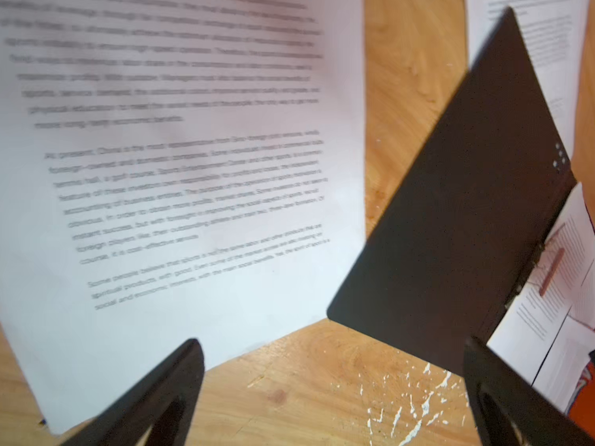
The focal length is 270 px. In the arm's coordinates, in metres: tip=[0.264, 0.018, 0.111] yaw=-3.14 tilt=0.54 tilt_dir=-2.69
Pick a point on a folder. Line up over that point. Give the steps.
Folder: at (447, 259)
Going straight down, the gripper lands at: (256, 247)
Gap right in the picture ≈ 0.195 m
Gap up in the picture ≈ -0.051 m
Picture right, in the arm's axes = (cos(yaw), sin(yaw)) = (cos(-3.14), sin(-3.14)) = (-1.000, -0.002)
Picture up, in the arm's axes = (-sin(yaw), cos(yaw)) = (0.002, -1.000)
Move = gap right × picture right + gap up × picture up = 0.195 × (-1.000, -0.002) + (-0.051) × (0.002, -1.000) = (-0.195, 0.051) m
Target = tip + move = (0.264, 0.018) + (-0.195, 0.051) = (0.069, 0.069) m
Length of the move = √((-0.195)² + 0.051²) = 0.202 m
Lined up before the move (within 0.02 m)? 0.202 ≥ 0.02, so no
